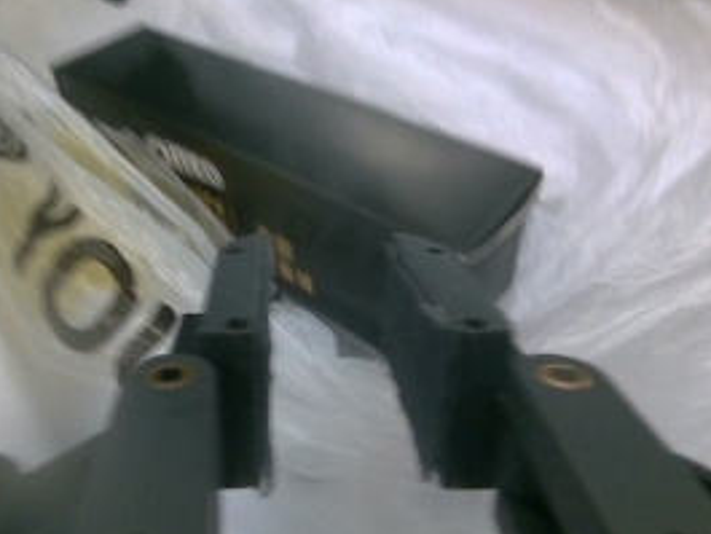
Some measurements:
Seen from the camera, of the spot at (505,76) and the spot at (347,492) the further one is the spot at (505,76).
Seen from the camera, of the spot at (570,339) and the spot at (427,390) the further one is the spot at (570,339).
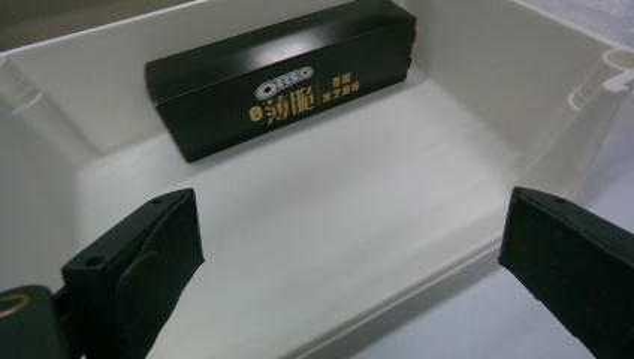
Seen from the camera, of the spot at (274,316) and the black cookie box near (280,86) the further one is the black cookie box near (280,86).
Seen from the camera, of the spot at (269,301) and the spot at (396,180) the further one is the spot at (396,180).
